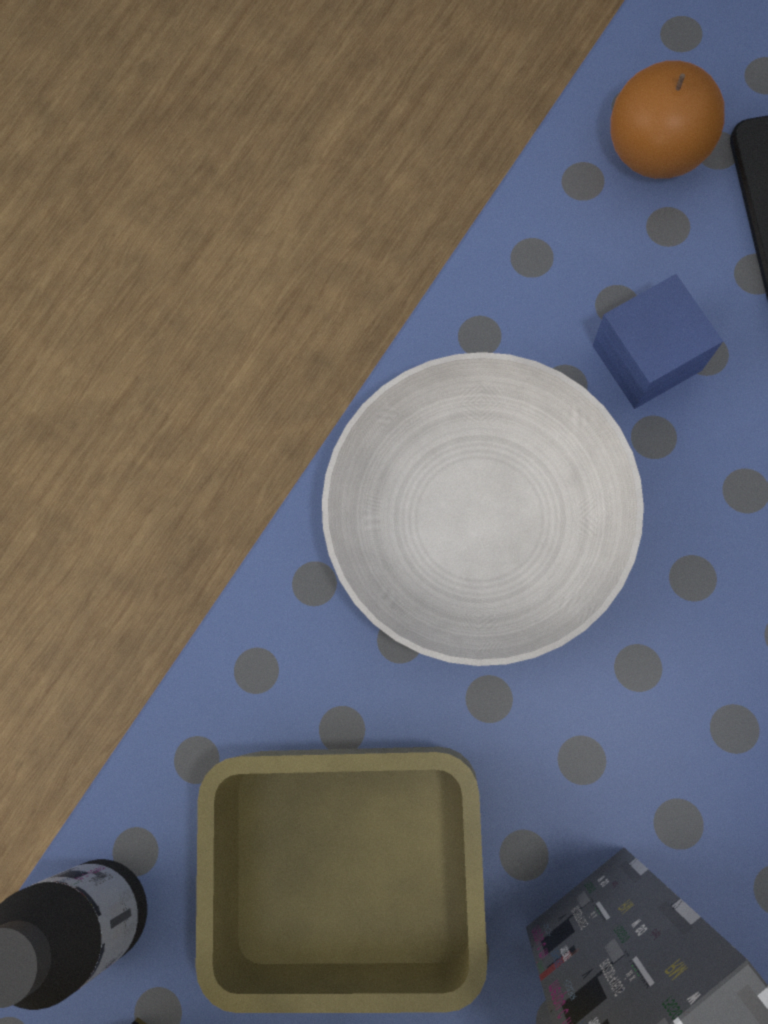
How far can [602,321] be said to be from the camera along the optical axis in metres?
0.480

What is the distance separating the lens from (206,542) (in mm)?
1421

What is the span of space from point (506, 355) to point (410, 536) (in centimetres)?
10.7

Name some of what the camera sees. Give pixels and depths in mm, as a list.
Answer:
- bowl (482, 509): 498 mm
- bottle (67, 932): 397 mm

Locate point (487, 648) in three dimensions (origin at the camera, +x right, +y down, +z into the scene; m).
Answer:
(0.051, 0.067, 0.458)

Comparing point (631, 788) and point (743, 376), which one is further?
point (743, 376)

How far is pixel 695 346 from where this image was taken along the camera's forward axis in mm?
466

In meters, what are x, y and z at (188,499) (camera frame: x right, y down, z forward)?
(-0.301, -0.019, 1.437)

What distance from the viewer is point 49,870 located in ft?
1.586

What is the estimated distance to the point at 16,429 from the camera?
4.866ft

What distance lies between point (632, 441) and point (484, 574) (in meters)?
0.108

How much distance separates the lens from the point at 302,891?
46.8 centimetres

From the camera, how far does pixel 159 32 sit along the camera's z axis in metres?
1.606

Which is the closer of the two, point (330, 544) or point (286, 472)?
point (330, 544)

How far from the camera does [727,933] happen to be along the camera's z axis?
1.480ft

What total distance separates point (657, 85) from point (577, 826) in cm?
38.1

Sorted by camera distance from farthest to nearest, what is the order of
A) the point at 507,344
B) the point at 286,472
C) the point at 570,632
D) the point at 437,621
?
the point at 286,472 → the point at 507,344 → the point at 437,621 → the point at 570,632

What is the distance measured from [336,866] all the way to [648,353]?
0.301 meters
